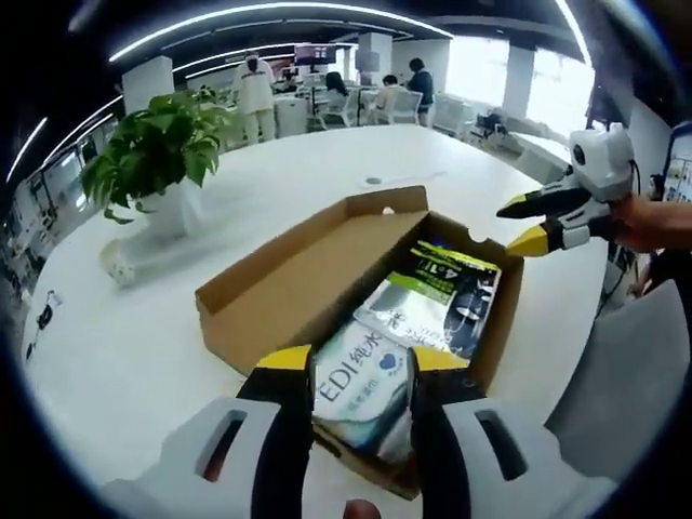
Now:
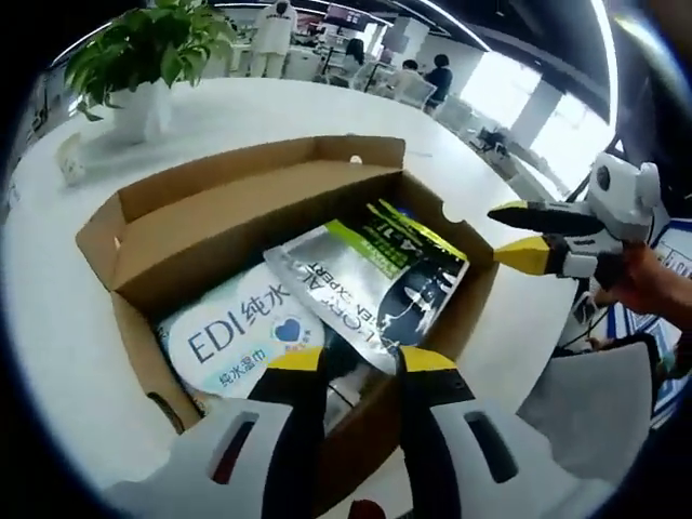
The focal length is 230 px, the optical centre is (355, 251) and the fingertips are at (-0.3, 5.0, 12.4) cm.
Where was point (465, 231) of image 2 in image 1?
[491, 247]
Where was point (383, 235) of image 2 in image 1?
[430, 272]
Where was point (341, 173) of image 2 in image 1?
[382, 229]
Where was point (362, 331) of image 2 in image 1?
[436, 347]
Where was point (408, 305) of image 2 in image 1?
[462, 320]
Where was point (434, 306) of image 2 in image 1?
[481, 315]
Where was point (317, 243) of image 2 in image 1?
[387, 295]
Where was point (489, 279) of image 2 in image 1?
[518, 278]
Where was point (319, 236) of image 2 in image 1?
[386, 289]
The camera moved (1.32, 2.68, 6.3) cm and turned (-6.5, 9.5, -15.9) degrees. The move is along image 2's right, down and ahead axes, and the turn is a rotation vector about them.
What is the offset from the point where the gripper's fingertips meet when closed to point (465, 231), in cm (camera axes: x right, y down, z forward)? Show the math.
Match in image 1: (491, 247)
Lens distortion: too large to triangulate
Depth ~ 22.9 cm
Right of the camera ~ 11.9 cm
Down from the camera ~ -2.1 cm
Offset = (right, down, depth) - fingertips = (11.9, -2.1, 22.9) - (-0.3, 5.0, 12.4) = (12.2, -7.1, 10.5) cm
Would the fingertips close on that exact spot? no
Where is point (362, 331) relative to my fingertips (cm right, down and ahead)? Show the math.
Match in image 1: (436, 347)
Lens distortion: too large to triangulate
Depth ~ 13.7 cm
Right of the camera ~ 0.4 cm
Down from the camera ~ 5.0 cm
Offset = (right, down, depth) - fingertips = (0.4, 5.0, 13.7) - (-0.3, 5.0, 12.4) = (0.7, 0.0, 1.3) cm
Would the fingertips close on that exact spot? maybe
